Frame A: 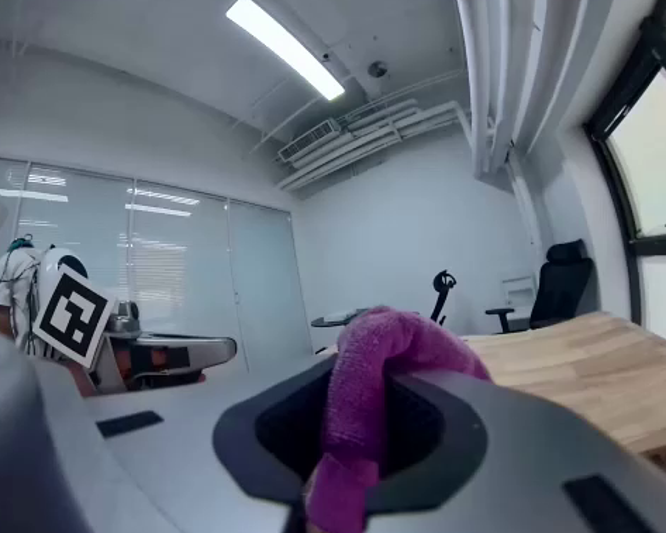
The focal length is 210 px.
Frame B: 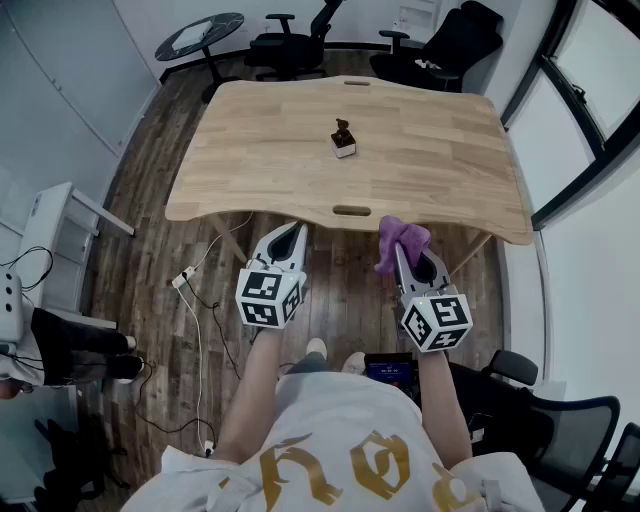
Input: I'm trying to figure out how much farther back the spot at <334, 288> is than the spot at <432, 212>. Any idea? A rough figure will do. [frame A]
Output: 74 cm
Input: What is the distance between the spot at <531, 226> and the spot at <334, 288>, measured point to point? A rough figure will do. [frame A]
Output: 249 cm
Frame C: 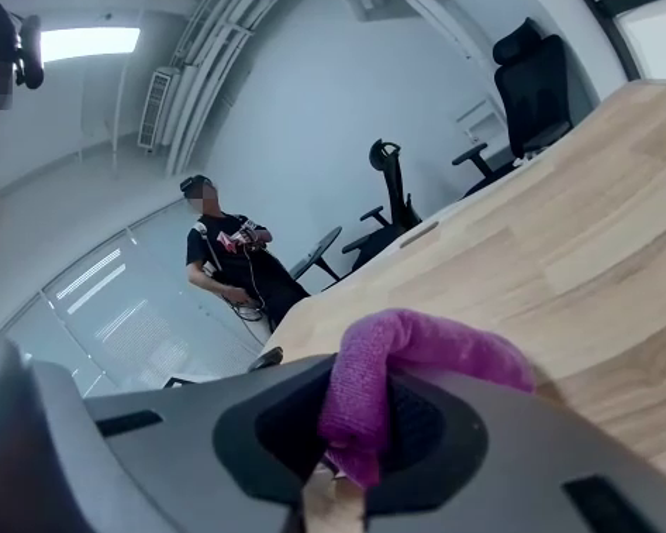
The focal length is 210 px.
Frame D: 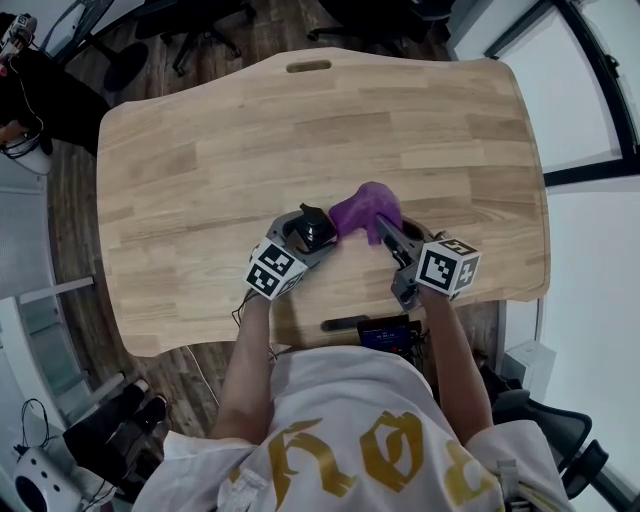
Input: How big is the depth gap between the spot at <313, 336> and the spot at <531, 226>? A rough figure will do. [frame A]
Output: 184 cm
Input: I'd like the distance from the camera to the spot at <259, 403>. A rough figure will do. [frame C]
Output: 7 cm
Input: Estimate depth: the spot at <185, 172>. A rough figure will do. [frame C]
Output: 247 cm
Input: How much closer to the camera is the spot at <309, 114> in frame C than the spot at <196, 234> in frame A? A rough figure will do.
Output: 43 cm
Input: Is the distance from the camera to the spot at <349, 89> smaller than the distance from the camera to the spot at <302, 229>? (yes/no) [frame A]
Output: Yes
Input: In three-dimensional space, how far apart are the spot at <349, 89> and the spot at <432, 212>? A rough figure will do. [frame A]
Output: 184 cm
